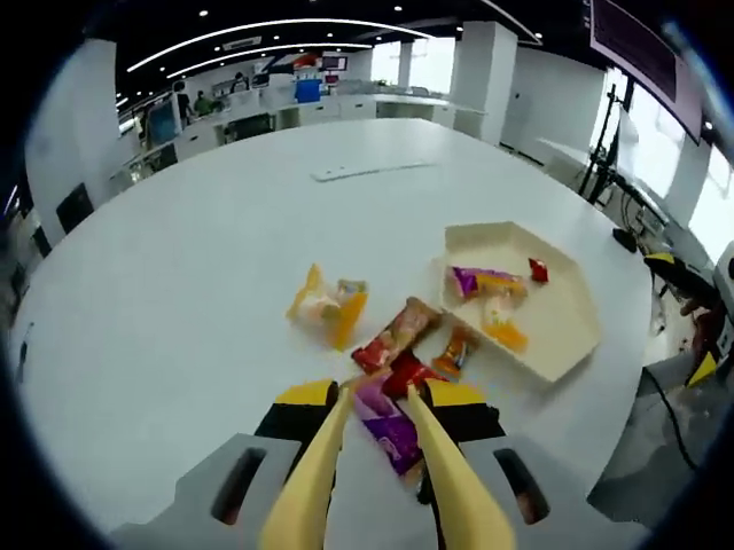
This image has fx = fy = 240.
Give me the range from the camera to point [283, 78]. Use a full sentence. Measured from the camera, point [283, 78] is 61.1 inches away.
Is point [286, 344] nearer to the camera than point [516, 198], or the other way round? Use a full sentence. Comparing point [516, 198] and point [286, 344], the smaller distance from the camera belongs to point [286, 344].
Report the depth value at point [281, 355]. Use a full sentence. Point [281, 355] lies at roughly 7.2 inches from the camera.
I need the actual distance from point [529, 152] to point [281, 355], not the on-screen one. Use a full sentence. Taking depth into account, point [529, 152] and point [281, 355] are 202.1 inches apart.
